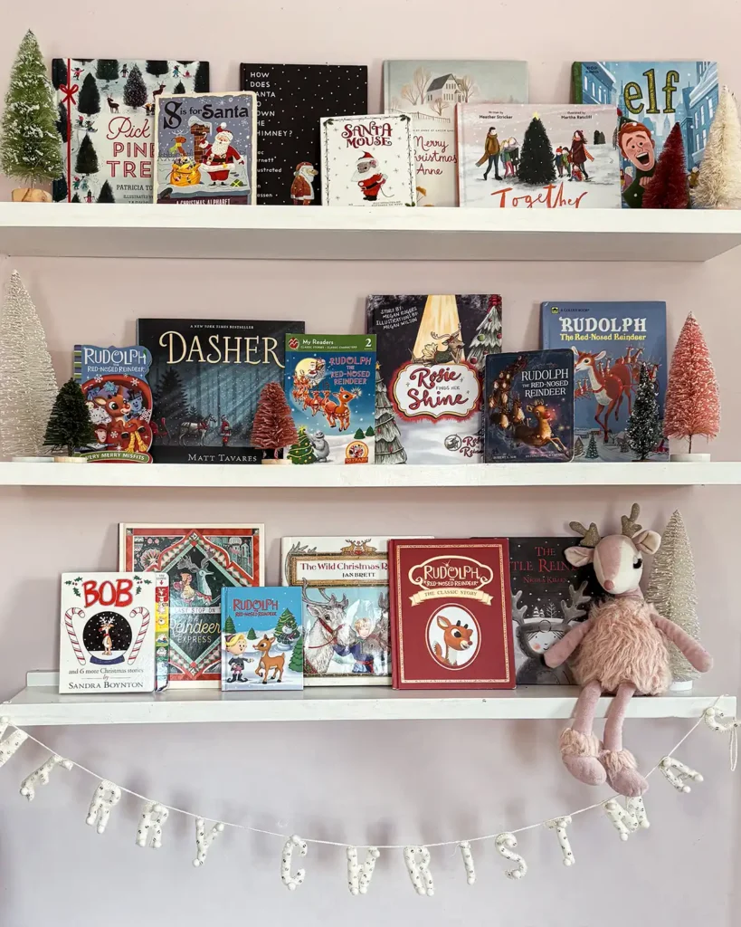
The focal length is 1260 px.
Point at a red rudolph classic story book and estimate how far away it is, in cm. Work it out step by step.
Position in the image: (451, 614)
Endpoints: (443, 539), (459, 688)
Span in the image = sqrt((459 - 443)^2 + (688 - 539)^2) = 150 px
True span: about 26.1 cm
Distance = focal length * true span / span in the image = 1260 * 26.1 / 150 = 219.2 cm
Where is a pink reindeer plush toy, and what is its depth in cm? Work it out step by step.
Position in the image: (617, 654)
Endpoints: (612, 787), (636, 503)
Span in the image = sqrt((636 - 612)^2 + (787 - 503)^2) = 285 px
True span: about 47.8 cm
Distance = focal length * true span / span in the image = 1260 * 47.8 / 285 = 211.3 cm
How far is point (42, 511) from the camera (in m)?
2.227
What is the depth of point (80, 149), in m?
2.182
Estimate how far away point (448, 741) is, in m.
2.265
